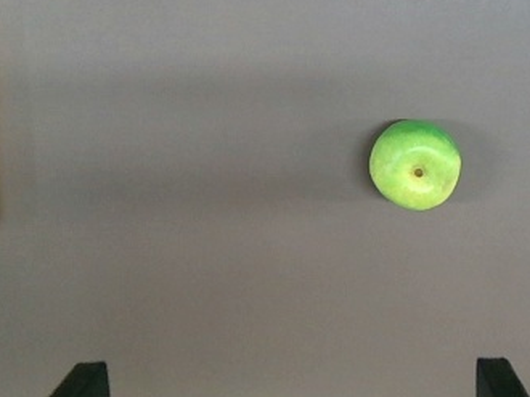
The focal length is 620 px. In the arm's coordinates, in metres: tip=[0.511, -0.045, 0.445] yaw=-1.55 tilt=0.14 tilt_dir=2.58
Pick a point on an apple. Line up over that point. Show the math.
Apple: at (415, 164)
Going straight down, the gripper lands at: (353, 101)
Offset right in the image ≈ 0.057 m
Offset up in the image ≈ -0.047 m
Image right, in the arm's axes = (cos(yaw), sin(yaw)) = (cos(-1.55), sin(-1.55)) = (0.021, -1.000)
Image up, in the arm's axes = (-sin(yaw), cos(yaw)) = (1.000, 0.021)
Move = offset right * image right + offset up * image up = 0.057 * (0.021, -1.000) + (-0.047) * (1.000, 0.021) = (-0.046, -0.058) m
Target = tip + move = (0.511, -0.045) + (-0.046, -0.058) = (0.465, -0.103) m
Distance to move = sqrt((-0.046)^2 + (-0.058)^2) = 0.074 m
Already lined up (within 0.02 m)? 0.074 >= 0.02, so no
